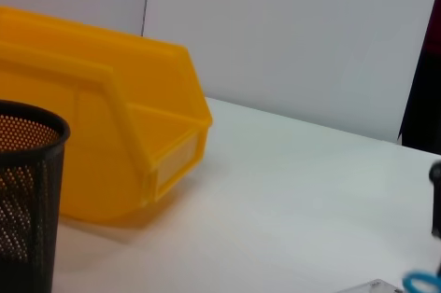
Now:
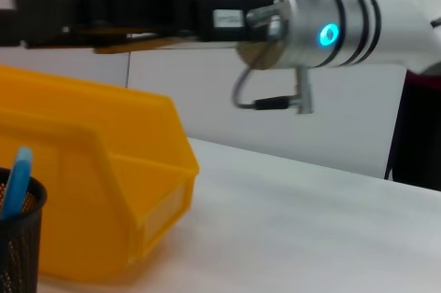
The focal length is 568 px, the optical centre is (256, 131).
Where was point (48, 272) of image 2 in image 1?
[61, 211]
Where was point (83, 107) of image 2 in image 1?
[99, 53]
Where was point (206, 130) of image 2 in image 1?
[219, 87]
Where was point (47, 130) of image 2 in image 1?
[63, 69]
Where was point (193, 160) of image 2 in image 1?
[207, 111]
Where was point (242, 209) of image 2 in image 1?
[253, 164]
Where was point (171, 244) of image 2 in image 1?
[182, 193]
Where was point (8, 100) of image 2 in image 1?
[25, 43]
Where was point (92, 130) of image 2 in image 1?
[108, 71]
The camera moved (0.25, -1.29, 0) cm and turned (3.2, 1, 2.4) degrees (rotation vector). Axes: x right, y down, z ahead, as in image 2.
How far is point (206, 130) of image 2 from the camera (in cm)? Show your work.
Match in image 1: (219, 87)
Lens distortion: small
Corrected for the turn = (219, 87) rotated by (-3.2, -1, -2.4) degrees = (208, 121)
Parallax in y = 121 - 130 = -9 px, too small to triangulate
Estimated depth: about 85.5 cm
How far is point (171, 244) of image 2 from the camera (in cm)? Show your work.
Match in image 1: (182, 193)
Lens distortion: small
Corrected for the turn = (182, 193) rotated by (-3.2, -1, -2.4) degrees = (175, 229)
Parallax in y = 229 - 244 = -15 px
Pixels from centre = 229 - 131 = 98 px
Depth = (focal length * move down - pixels from centre * move ahead) / parallax = (568 * (-1.29) - 98 * 0) / (-15) = (-732.72 - 0) / (-15) = -732.72 / (-15) = 48.8 cm
